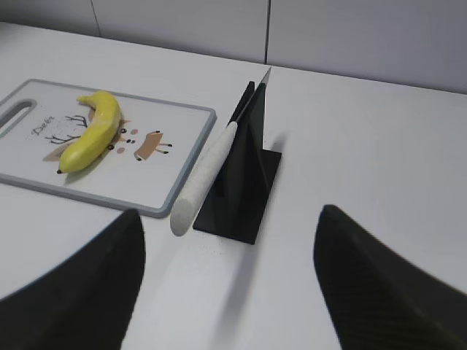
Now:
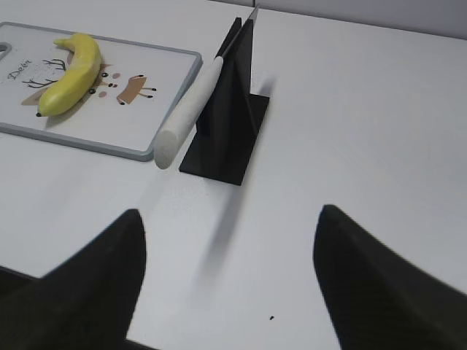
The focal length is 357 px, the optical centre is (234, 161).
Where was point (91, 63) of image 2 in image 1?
[111, 120]
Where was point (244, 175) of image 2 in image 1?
[257, 233]
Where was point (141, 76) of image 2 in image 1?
[158, 132]
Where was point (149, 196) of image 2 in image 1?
[162, 254]
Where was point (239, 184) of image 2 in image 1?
[253, 242]
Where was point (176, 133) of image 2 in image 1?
[193, 201]
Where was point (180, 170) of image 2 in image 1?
[194, 227]
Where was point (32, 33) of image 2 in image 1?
[56, 90]
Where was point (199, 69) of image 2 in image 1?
[213, 125]
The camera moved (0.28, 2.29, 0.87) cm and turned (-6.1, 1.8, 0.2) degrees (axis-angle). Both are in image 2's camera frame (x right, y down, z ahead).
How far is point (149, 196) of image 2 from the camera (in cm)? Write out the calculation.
In image 1: (162, 254)
Lens distortion: small
Without the rotation = (162, 254) rotated by (6.1, -1.8, -0.2) degrees = (152, 215)
Shift in y = 215 - 196 = 19 px
Pixels from centre = 215 - 161 = 54 px
Depth = (focal length × move down - pixels from centre × move ahead) / shift = (357 × 2.29 - 54 × 0.87) / 19 = (817.53 - 46.98) / 19 = 770.55 / 19 = 40.6 cm
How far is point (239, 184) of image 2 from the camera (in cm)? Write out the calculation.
In image 1: (253, 242)
Lens distortion: small
Without the rotation = (253, 242) rotated by (6.1, -1.8, -0.2) degrees = (242, 203)
Shift in y = 203 - 184 = 19 px
Pixels from centre = 203 - 161 = 42 px
Depth = (focal length × move down - pixels from centre × move ahead) / shift = (357 × 2.29 - 42 × 0.87) / 19 = (817.53 - 36.54) / 19 = 780.99 / 19 = 41.1 cm
